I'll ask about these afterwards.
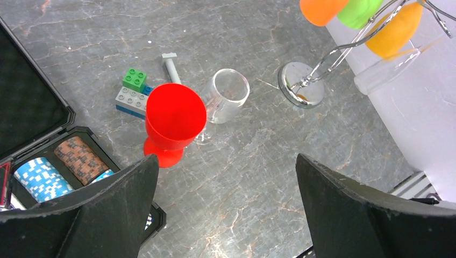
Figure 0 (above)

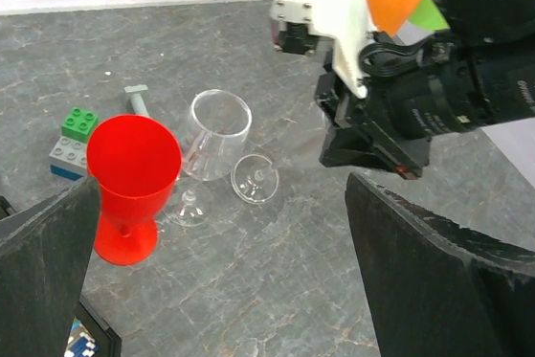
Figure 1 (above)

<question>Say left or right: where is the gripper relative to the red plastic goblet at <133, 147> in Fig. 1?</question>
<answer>Right</answer>
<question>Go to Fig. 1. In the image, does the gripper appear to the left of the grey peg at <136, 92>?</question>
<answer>No</answer>
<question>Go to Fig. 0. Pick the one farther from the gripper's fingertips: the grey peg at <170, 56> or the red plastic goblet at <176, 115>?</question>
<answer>The grey peg</answer>
